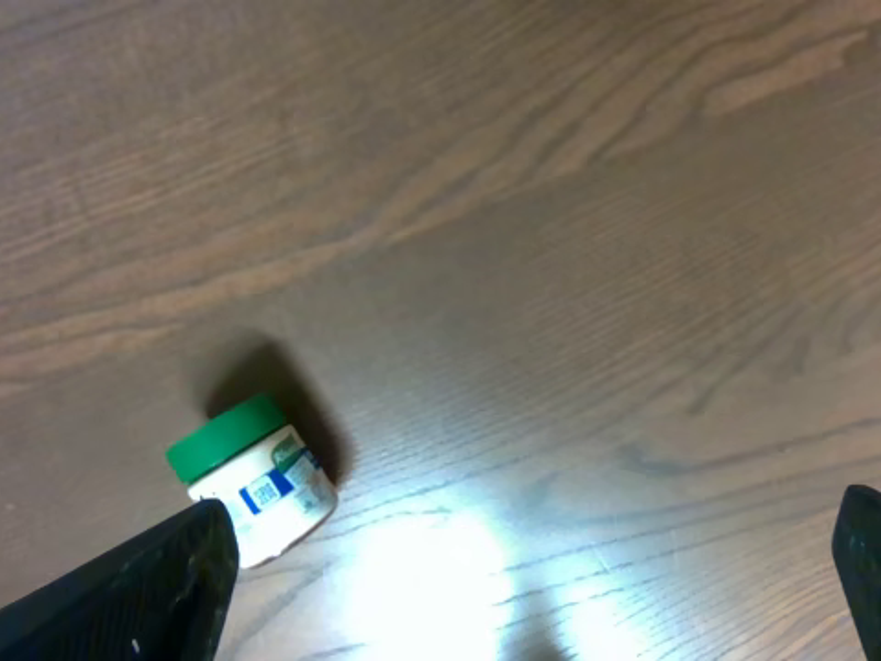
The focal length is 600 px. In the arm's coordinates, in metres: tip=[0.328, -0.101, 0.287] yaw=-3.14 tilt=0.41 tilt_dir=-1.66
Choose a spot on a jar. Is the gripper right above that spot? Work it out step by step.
Jar: pixel (245, 465)
Spot straight below the gripper: (508, 371)
Gap right in the picture ≈ -0.143 m
Gap up in the picture ≈ -0.045 m
Picture right, in the arm's axes = (cos(yaw), sin(yaw)) = (cos(-3.14), sin(-3.14)) = (-1.000, -0.002)
Picture up, in the arm's axes = (-sin(yaw), cos(yaw)) = (0.002, -1.000)
Move = gap right * picture right + gap up * picture up = -0.143 * (-1.000, -0.002) + (-0.045) * (0.002, -1.000) = (0.143, 0.045) m
New position = tip + move = (0.328, -0.101) + (0.143, 0.045) = (0.471, -0.056) m
Distance to move = sqrt(0.143^2 + 0.045^2) = 0.150 m
Lined up (within 0.02 m)? 0.150 >= 0.02, so no
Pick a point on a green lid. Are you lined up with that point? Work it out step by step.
Green lid: pixel (195, 456)
Spot straight below the gripper: (508, 371)
Gap right in the picture ≈ -0.172 m
Gap up in the picture ≈ -0.041 m
Picture right, in the arm's axes = (cos(yaw), sin(yaw)) = (cos(-3.14), sin(-3.14)) = (-1.000, -0.002)
Picture up, in the arm's axes = (-sin(yaw), cos(yaw)) = (0.002, -1.000)
Move = gap right * picture right + gap up * picture up = -0.172 * (-1.000, -0.002) + (-0.041) * (0.002, -1.000) = (0.172, 0.041) m
New position = tip + move = (0.328, -0.101) + (0.172, 0.041) = (0.500, -0.060) m
Distance to move = sqrt(0.172^2 + 0.041^2) = 0.177 m
Lined up (within 0.02 m)? 0.177 >= 0.02, so no
